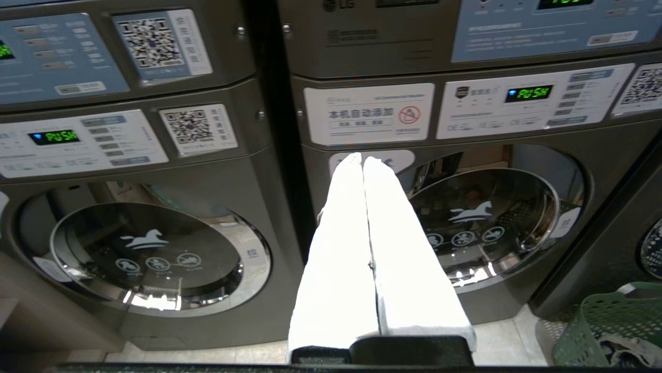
What's the depth to the point at column 106, row 110? Report lengths in centimeters. Round it. Return JSON.
Answer: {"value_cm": 50}
Can you tell me whether the laundry basket seen at column 610, row 326 or the point at column 494, row 111 is closer to the camera? Return JSON.
Answer: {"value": "point at column 494, row 111"}
How far from the camera would you say the point at column 59, row 154 is? Report lengths in centimeters. Round it. Return JSON.
Answer: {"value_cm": 55}
Need to know how much deeper the point at column 624, row 249 is than the point at column 43, row 89. Report lengths in centimeters. Round it. Return JSON.
Answer: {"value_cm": 40}
